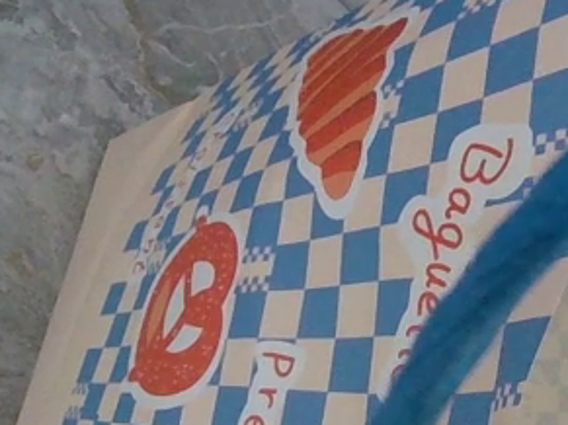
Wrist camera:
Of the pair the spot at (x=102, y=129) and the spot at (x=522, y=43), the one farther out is the spot at (x=102, y=129).
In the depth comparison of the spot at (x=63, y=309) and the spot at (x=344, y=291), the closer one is the spot at (x=344, y=291).
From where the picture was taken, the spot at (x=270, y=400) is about 16.8 centimeters away.
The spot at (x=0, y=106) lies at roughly 35.5 centimeters from the camera.
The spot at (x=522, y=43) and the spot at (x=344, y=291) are 6.1 centimeters apart.
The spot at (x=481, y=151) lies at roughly 14.6 centimeters from the camera.
